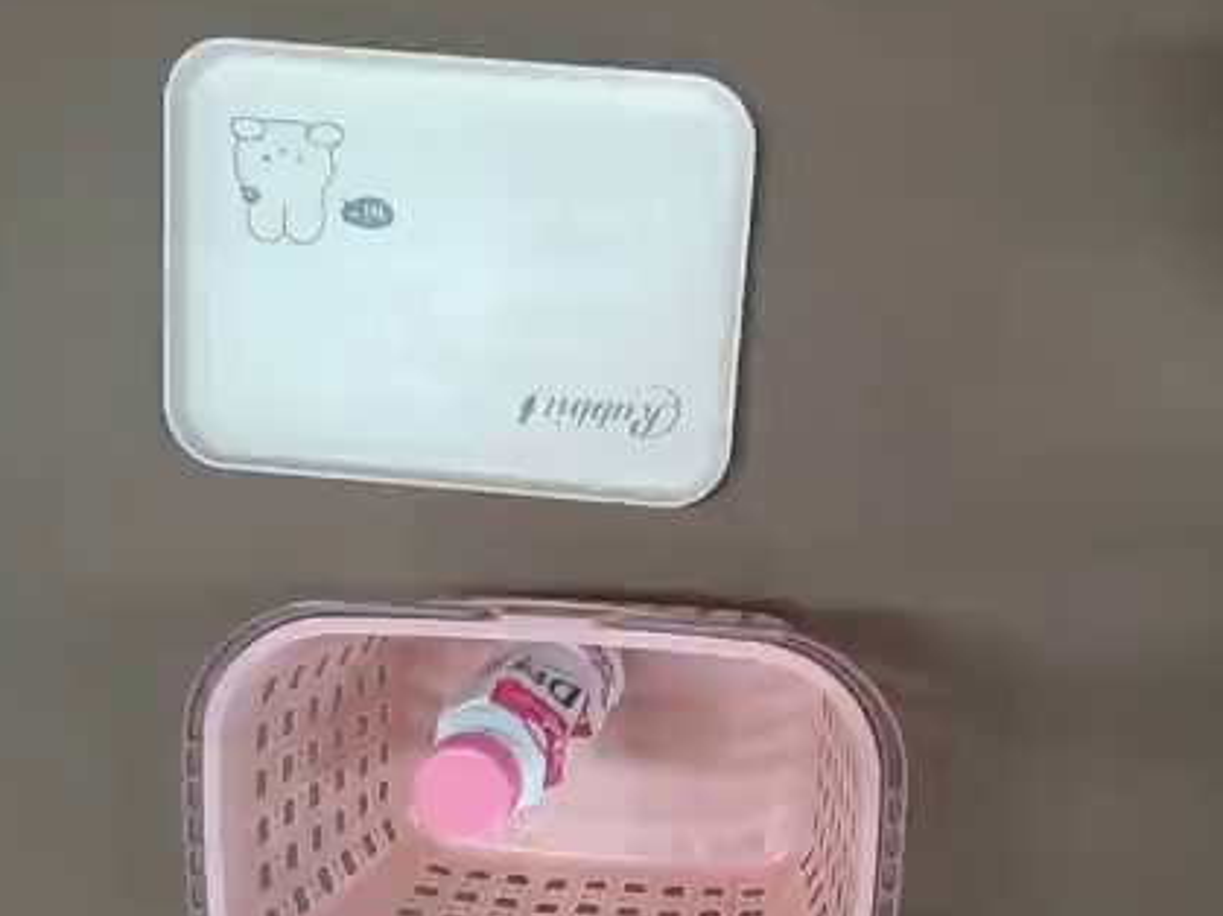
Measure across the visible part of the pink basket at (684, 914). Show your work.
True span ≈ 29.7 cm
Opposite edges: (188, 813), (899, 855)
Span in pixels = √((899 − 188)² + (855 − 813)²) = 712 px
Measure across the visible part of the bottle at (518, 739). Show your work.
True span ≈ 5.3 cm
Opposite edges: (471, 692), (559, 781)
Span in pixels = √((559 − 471)² + (781 − 692)²) = 125 px
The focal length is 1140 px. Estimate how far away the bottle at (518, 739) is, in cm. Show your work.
Depth = focal length × true span ÷ span in pixels = 1140 × 5.3 ÷ 125 = 48.3 cm
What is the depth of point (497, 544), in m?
0.625
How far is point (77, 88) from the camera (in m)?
0.590
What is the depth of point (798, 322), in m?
0.600
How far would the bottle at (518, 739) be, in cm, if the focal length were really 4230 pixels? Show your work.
Depth = focal length × true span ÷ span in pixels = 4230 × 5.3 ÷ 125 = 179.4 cm
